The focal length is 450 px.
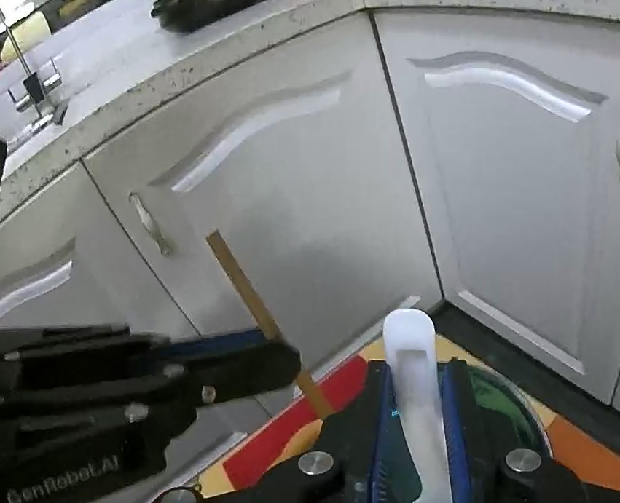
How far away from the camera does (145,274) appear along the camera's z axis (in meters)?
0.63

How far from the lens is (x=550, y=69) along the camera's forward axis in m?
0.41

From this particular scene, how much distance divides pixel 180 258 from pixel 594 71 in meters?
0.59

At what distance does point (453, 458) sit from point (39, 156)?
55.4cm

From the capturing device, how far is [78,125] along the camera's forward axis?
47.9 centimetres

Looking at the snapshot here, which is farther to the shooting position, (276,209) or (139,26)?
(139,26)

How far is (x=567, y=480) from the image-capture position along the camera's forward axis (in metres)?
0.06

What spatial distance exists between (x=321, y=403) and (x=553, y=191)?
0.47m

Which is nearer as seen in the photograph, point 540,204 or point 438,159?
point 540,204

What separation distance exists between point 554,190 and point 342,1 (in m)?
0.40

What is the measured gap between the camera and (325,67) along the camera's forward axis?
63.4cm

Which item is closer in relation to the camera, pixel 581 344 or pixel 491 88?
pixel 491 88

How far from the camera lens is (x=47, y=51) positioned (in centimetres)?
84.7

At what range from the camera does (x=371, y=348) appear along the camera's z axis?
1.330 feet

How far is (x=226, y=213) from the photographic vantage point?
0.66 metres

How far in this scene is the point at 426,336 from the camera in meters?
0.12

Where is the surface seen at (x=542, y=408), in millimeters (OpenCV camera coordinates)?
(170, 120, 290)

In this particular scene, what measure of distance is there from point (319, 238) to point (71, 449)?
681mm

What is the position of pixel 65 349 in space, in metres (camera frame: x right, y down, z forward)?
(-0.097, 0.036, 0.154)

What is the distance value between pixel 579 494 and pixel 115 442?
105mm

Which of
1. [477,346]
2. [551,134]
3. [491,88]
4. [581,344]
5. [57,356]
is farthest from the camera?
[477,346]

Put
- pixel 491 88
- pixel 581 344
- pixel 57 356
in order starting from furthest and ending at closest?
pixel 581 344
pixel 491 88
pixel 57 356

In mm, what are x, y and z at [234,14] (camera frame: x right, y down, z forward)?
(-168, -461, 795)
